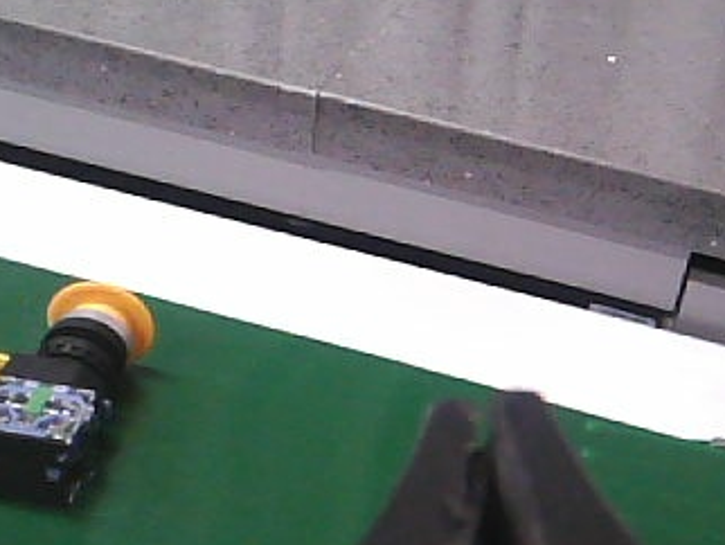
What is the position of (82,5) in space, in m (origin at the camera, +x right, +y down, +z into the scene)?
(-0.164, -0.158, 0.666)

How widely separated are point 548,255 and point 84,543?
337 mm

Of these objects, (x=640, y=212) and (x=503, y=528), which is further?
(x=640, y=212)

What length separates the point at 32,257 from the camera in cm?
60.2

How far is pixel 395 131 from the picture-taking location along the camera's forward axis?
1.970 ft

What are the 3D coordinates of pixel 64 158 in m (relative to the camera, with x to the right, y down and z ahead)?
(-0.176, -0.068, 0.679)

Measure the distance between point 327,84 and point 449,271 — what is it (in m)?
0.130

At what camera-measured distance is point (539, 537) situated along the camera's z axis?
0.085 meters

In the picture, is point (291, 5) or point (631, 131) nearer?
point (631, 131)

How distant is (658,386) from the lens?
57.0 cm

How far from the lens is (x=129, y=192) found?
2.218 feet

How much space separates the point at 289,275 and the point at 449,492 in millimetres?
527

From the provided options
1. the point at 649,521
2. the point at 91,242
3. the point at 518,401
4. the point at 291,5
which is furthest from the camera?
the point at 291,5

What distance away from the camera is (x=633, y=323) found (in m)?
0.616

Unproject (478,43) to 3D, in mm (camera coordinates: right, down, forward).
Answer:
(74, -147, 702)

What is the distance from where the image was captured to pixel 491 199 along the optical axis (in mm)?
605

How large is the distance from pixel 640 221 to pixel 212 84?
0.246 meters

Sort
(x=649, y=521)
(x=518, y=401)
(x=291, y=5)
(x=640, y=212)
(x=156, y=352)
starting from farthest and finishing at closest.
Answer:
(x=291, y=5), (x=640, y=212), (x=156, y=352), (x=649, y=521), (x=518, y=401)

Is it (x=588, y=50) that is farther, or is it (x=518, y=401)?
(x=588, y=50)

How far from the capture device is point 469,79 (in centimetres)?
64.9

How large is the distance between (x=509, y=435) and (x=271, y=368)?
343 millimetres

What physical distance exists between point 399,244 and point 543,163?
0.108 metres

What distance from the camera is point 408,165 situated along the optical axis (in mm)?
608
